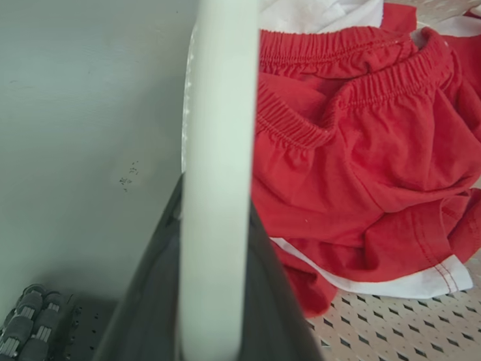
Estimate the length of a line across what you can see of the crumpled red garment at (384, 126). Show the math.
Actual span ≈ 17.1 cm
Edge pixels: (352, 292), (408, 5)
Span in the image = √((408 − 352)² + (292 − 5)²) = 292 px
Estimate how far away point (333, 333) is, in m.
0.164
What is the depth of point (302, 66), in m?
0.159
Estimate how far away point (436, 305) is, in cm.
18.4
